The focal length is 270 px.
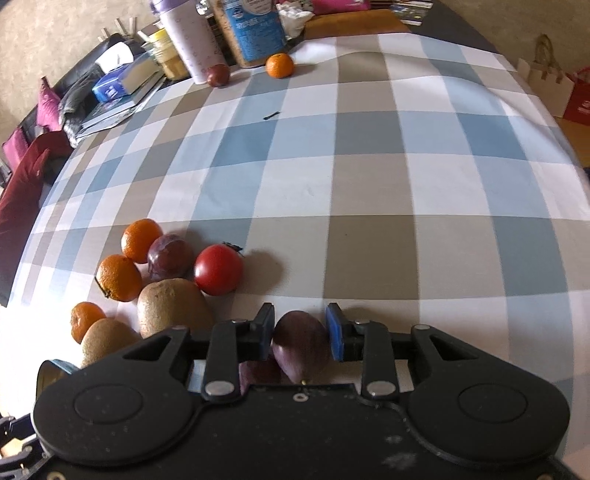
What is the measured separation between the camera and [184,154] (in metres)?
0.29

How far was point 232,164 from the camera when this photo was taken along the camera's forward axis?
260 mm

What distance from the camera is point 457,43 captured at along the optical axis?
0.989 feet

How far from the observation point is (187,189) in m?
0.26

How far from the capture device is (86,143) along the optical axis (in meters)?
0.44

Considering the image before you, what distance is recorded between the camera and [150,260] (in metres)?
0.19

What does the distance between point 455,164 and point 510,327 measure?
13.9 centimetres

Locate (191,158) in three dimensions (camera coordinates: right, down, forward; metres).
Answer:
(-0.125, -0.095, 0.284)

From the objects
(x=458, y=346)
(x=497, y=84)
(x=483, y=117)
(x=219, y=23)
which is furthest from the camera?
(x=219, y=23)

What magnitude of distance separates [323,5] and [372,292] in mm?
558

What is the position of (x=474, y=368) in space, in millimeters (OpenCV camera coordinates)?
(45, 33, 57)

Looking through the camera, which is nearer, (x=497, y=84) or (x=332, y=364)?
(x=332, y=364)

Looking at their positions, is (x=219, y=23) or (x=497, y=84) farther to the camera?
(x=219, y=23)

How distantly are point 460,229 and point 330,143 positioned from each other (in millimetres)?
137

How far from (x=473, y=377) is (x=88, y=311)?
26.9cm

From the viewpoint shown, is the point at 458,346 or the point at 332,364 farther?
the point at 332,364

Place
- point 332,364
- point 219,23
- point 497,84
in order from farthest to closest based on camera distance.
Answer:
point 219,23 → point 497,84 → point 332,364

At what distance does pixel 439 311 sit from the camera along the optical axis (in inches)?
6.11

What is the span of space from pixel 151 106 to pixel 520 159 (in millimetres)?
555

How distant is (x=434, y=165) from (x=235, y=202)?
17.4 cm

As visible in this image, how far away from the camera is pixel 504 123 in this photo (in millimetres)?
210

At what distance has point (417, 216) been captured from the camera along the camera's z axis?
0.19 m

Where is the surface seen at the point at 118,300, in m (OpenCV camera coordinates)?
(-0.159, 0.050, 0.197)
